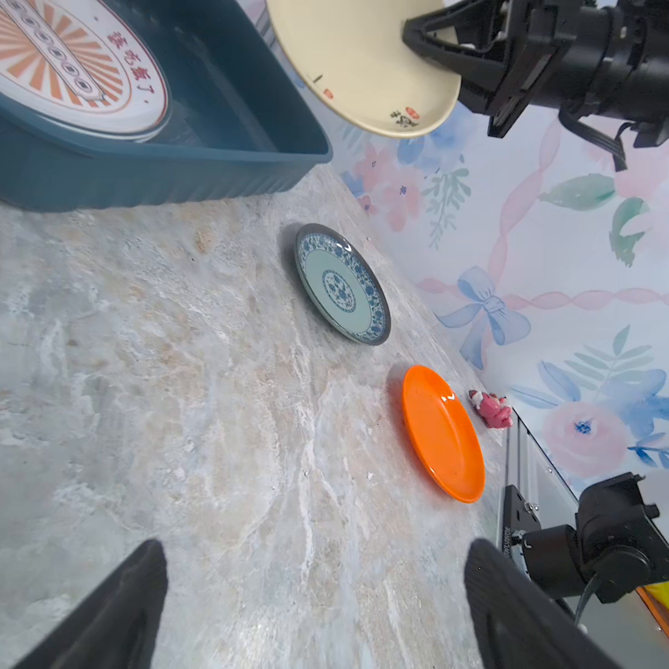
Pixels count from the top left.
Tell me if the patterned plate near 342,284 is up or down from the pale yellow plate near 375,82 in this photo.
down
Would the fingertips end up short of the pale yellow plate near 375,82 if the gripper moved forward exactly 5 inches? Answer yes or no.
yes
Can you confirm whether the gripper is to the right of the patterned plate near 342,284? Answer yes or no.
no
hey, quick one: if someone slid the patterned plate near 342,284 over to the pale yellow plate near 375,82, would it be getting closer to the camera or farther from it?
closer
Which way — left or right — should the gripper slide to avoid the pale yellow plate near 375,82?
left
